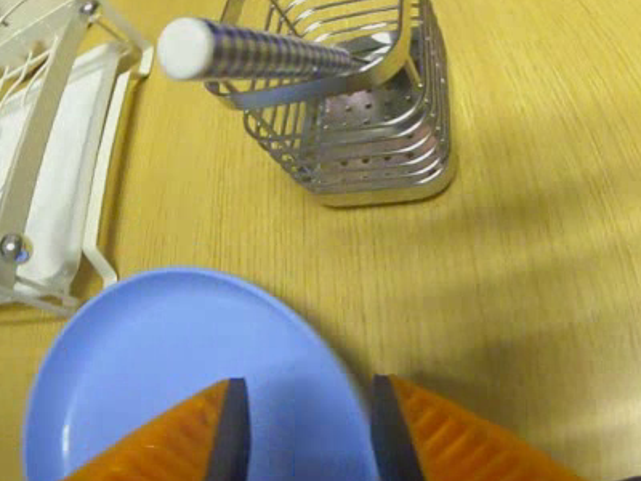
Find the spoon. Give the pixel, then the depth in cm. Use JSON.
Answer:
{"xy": [271, 53], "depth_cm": 12.7}

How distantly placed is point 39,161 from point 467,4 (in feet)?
0.858

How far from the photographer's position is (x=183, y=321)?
0.240 meters

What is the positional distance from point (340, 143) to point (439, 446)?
137mm

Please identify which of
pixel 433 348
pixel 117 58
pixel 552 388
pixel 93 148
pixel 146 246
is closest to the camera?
pixel 552 388

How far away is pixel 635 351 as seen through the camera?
16.4cm

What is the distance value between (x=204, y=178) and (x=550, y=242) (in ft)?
0.622

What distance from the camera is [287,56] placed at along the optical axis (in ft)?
0.445

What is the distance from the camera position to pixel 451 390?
0.619 ft

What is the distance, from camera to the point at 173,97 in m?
0.338

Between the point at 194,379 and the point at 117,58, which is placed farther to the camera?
the point at 117,58

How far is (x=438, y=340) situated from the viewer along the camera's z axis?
0.654 feet

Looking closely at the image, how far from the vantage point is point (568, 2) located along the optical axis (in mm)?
233

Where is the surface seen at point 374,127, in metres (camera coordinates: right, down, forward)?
(0.020, -0.048, 0.193)

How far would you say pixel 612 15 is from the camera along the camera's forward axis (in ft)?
0.714

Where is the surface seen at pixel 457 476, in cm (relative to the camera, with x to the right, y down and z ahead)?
(2.8, 5.7, 9.5)

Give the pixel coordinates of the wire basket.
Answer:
(354, 85)

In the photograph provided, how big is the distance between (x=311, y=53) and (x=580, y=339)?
0.488 feet

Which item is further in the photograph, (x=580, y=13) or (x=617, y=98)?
(x=580, y=13)

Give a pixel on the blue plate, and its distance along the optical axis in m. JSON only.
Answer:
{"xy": [167, 364], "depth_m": 0.236}
